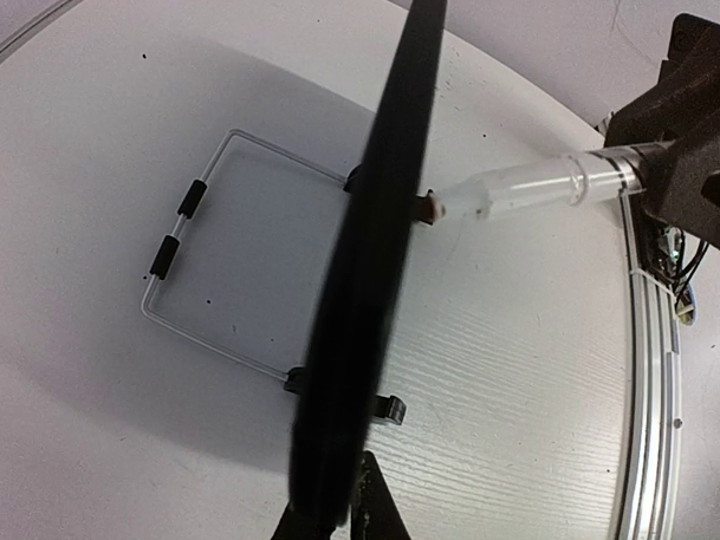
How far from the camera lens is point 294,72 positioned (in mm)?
344

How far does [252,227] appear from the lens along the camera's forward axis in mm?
267

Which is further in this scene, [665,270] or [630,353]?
[665,270]

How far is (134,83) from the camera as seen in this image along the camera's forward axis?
0.917ft

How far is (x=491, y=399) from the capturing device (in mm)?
278

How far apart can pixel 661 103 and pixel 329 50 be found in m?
0.376

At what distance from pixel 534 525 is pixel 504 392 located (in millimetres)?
112

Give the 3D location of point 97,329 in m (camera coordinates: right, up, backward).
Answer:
(-0.156, -0.036, -0.204)

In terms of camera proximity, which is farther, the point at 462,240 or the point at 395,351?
the point at 462,240

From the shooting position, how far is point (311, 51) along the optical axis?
0.365 meters

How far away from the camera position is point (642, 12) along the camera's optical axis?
1.262 ft

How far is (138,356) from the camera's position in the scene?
8.17 inches

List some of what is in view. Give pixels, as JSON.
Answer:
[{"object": "blurred black bar", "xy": [373, 257]}]

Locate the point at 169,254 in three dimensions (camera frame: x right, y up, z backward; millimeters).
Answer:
(-119, 9, -233)

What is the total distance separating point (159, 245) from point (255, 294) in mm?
72

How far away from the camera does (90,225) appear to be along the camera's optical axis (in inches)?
8.85

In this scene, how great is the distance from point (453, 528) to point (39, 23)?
590mm

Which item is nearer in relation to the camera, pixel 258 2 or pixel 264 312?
pixel 264 312
